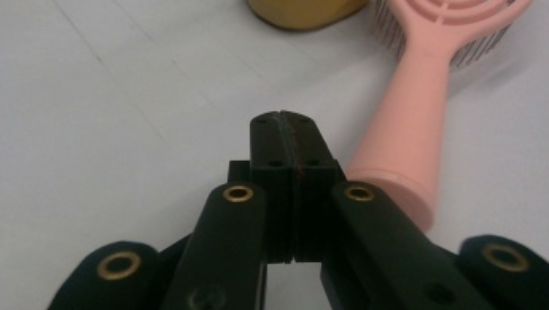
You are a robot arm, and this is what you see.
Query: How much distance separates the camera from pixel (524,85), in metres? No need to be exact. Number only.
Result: 0.18
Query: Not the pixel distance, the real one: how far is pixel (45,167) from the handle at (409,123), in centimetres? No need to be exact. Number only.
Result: 14
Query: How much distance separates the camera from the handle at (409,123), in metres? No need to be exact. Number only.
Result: 0.12
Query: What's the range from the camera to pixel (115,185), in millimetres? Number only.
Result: 137
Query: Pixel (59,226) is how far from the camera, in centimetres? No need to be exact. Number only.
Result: 13
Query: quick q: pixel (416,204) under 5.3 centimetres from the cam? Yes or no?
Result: No
